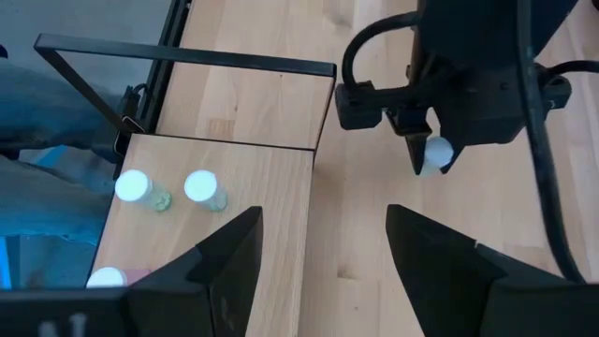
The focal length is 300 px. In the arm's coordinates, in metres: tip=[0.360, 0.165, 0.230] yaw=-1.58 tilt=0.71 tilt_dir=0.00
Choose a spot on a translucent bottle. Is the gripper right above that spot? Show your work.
Translucent bottle: pixel (138, 190)
Spot straight below the gripper: (308, 259)
Gap right in the picture ≈ -0.141 m
Gap up in the picture ≈ 0.046 m
Picture right, in the arm's axes = (cos(yaw), sin(yaw)) = (cos(-1.58), sin(-1.58)) = (-0.009, -1.000)
Picture up, in the arm's axes = (-sin(yaw), cos(yaw)) = (1.000, -0.009)
Move = gap right × picture right + gap up × picture up = -0.141 × (-0.009, -1.000) + 0.046 × (1.000, -0.009) = (0.047, 0.141) m
Goal = tip + move = (0.360, 0.165) + (0.047, 0.141) = (0.407, 0.306) m
Distance to move = √(0.047² + 0.141²) = 0.149 m
Lined up (within 0.02 m)? 0.149 ≥ 0.02, so no
